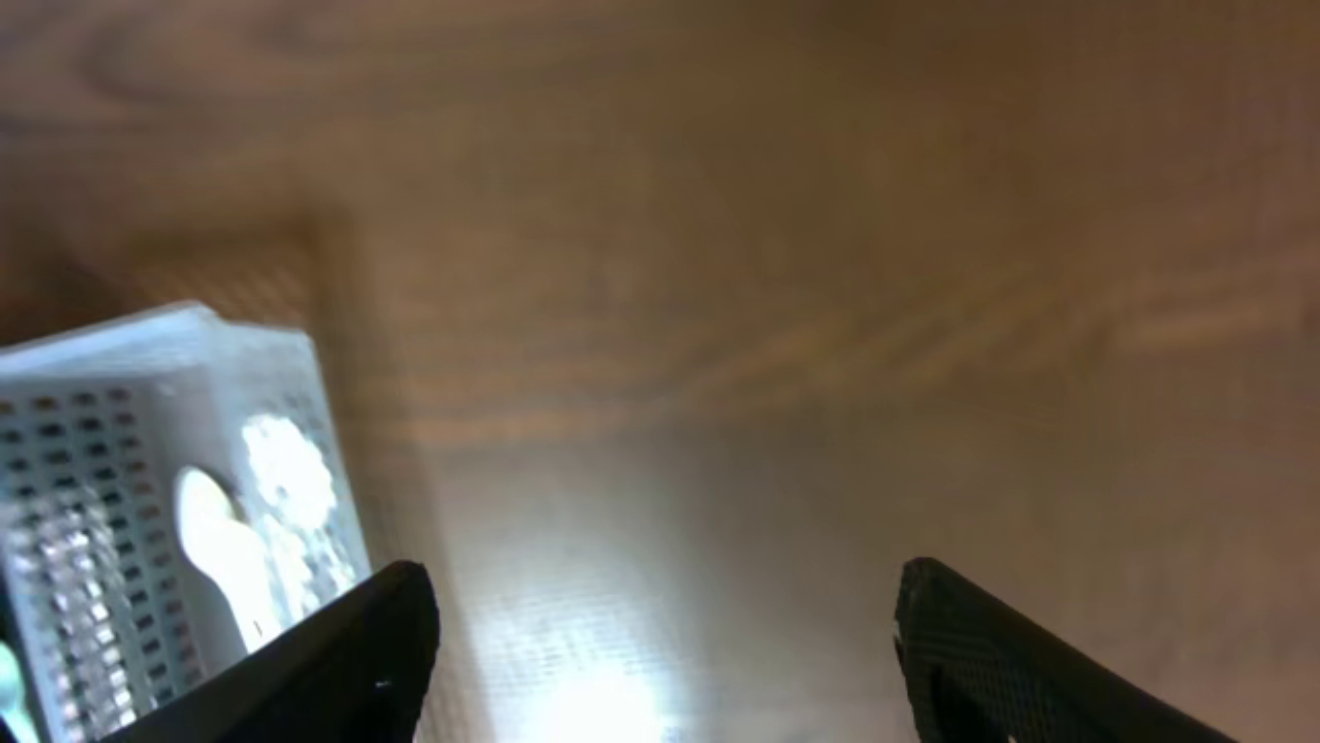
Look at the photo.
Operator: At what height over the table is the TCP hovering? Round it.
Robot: around 0.27 meters
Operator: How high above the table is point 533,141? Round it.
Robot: around 0.00 meters
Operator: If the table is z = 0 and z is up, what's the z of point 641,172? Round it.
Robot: around 0.00 meters
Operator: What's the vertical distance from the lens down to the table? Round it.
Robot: around 0.36 meters
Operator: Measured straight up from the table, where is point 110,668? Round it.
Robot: around 0.06 meters
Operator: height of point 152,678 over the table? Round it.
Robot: around 0.04 meters
